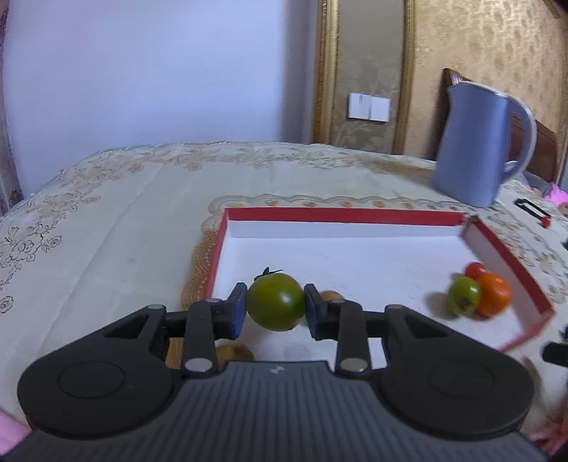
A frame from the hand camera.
What is the distance between the spot at pixel (411,165) and the spot at pixel (350,258), measured point to point? (Unit: centimeters) Roughly is fine. Tell me briefly.
About 45 cm, straight-line.

What is the distance between the spot at pixel (169,47) and the spot at pixel (114,250), measured point to point? (Unit: centimeters) Roughly is fine. Tell me briefly.
About 77 cm, straight-line.

What is the distance between the spot at pixel (240,276) and the spot at pixel (479,181), measured point to point? (Unit: centimeters) Roughly is fine. Tell me briefly.
About 45 cm, straight-line.

Is the spot at pixel (91,209) nearer the camera than the spot at pixel (240,276) is? (yes/no)
No.

Which one is more distant from the lens: the spot at pixel (169,47) or the spot at pixel (411,165)? Answer in a sentence.
The spot at pixel (169,47) is the farther one.

For this image, determine the depth of the spot at pixel (350,258). (Unit: centimeters) Roughly is fine. Tell me briefly.
Estimated at 26 cm.

Please tell me the depth of the spot at pixel (114,250) as seen from the camera. (Unit: centimeters) Roughly is fine. Tell me briefly.
About 25 cm.

What distance separates the spot at pixel (479,181) from the camera? (Unit: centimeters) Roughly is fine. Answer in a sentence.
That's 38 cm.

